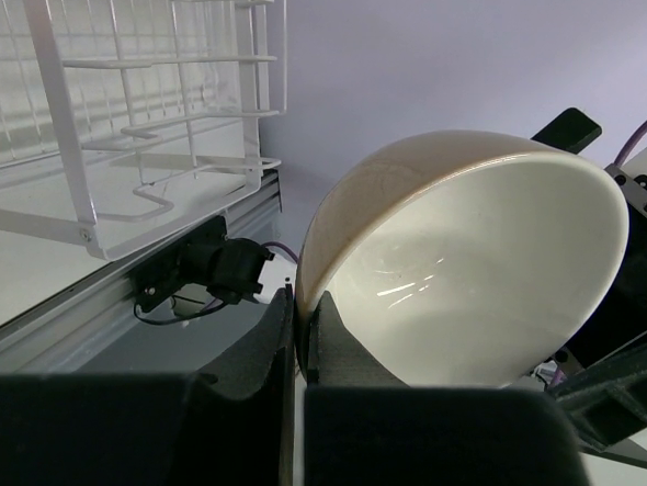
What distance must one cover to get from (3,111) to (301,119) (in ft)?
1.602

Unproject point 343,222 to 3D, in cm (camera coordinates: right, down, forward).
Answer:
(0.5, -0.6, 11.7)

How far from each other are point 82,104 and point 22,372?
0.294 metres

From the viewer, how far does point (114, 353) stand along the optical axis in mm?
565

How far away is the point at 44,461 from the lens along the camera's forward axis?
0.098ft

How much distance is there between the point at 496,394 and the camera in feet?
0.107

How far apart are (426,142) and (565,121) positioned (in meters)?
0.136

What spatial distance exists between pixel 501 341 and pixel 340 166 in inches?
25.80

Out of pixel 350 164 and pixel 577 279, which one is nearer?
pixel 577 279

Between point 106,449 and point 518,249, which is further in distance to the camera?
point 518,249

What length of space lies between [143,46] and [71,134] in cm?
38.0

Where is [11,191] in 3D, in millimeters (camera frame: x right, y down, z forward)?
(-302, -50, 413)

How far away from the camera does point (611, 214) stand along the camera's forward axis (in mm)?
134

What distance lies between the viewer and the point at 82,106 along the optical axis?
1.520 feet

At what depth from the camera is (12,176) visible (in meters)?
0.411

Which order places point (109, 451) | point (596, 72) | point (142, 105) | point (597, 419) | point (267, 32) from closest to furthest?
point (109, 451), point (597, 419), point (142, 105), point (596, 72), point (267, 32)

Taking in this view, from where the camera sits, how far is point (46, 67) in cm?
19.6

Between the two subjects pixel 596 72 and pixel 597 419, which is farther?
pixel 596 72

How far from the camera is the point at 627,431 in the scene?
0.184 meters

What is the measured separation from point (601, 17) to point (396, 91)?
0.289 m

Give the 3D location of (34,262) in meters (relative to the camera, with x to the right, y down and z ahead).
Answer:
(-0.303, 0.021, 0.446)

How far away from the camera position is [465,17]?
0.614 metres

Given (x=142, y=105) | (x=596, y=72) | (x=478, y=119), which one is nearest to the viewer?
(x=142, y=105)
